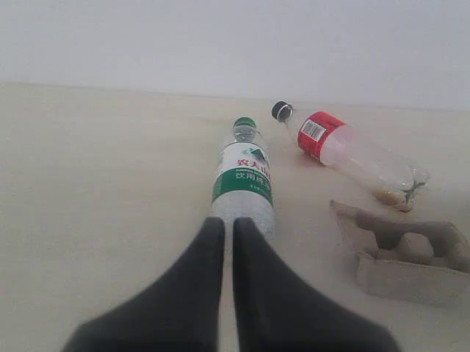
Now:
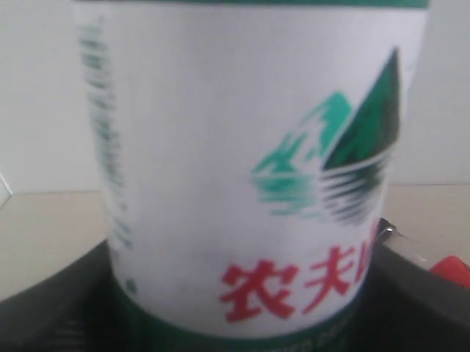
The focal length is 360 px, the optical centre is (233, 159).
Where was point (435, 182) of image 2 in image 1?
[336, 102]
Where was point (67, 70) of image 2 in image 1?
out of view
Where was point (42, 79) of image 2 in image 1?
out of view
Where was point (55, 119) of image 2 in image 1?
[34, 13]
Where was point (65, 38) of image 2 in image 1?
out of view
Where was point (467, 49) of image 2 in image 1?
out of view
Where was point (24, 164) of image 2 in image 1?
out of view
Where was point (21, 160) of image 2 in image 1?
out of view
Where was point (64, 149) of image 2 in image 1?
[36, 45]
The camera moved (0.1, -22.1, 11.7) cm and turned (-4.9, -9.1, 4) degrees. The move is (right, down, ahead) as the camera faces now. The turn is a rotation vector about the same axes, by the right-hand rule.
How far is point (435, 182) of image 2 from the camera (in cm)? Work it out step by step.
In image 1: (336, 102)
Lens distortion: small
Corrected for the turn = (336, 102) rotated by (4.9, 9.1, -4) degrees = (398, 56)
Shift in y = 56 - 182 = -126 px
Pixels from centre = 56 - 159 = -103 px
Depth = (focal length · move down - pixels from centre · move ahead) / shift = (360 · (-22.1) - (-103) · 11.7) / (-126) = (-7956 - (-1205.1)) / (-126) = -6750.9 / (-126) = 53.6 cm
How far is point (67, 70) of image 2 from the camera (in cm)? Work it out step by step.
In image 1: out of view, so can't triangulate
Estimated depth ≈ 46.2 cm
